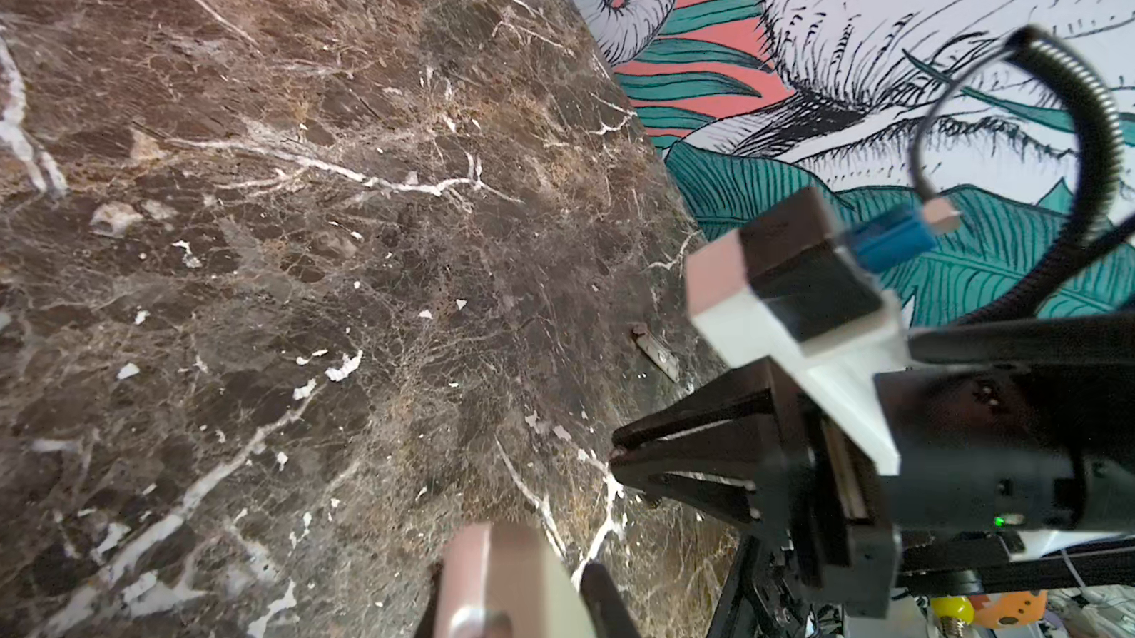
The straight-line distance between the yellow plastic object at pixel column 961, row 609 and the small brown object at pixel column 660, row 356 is 58 cm.
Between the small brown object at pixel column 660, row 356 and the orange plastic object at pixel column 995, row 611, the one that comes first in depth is the small brown object.
